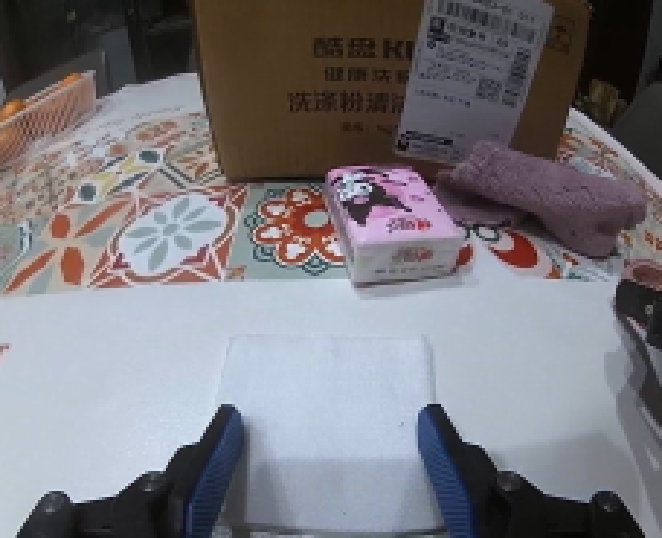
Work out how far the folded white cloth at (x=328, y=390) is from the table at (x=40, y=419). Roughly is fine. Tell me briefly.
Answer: My estimate is 13 centimeters.
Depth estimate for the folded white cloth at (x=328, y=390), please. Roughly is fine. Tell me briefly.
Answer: Its depth is about 13 centimeters.
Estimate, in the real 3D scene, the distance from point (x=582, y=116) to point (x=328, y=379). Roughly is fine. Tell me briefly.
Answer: That's roughly 56 centimeters.
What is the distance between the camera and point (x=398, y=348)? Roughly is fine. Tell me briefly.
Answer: The depth is 14 centimeters.
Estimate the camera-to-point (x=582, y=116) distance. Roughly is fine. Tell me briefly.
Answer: Roughly 42 centimeters.
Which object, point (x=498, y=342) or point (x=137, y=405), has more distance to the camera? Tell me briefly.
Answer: Point (x=498, y=342), I'd say.
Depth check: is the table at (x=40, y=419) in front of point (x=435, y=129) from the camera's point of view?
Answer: Yes
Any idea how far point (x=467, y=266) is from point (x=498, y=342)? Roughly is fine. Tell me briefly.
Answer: Estimated: 5 centimeters.
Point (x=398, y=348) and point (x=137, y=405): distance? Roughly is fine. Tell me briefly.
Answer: That's roughly 11 centimeters.
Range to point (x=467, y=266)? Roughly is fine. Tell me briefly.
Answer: Maybe 18 centimeters.
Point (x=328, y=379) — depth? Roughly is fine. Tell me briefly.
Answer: About 13 centimeters.
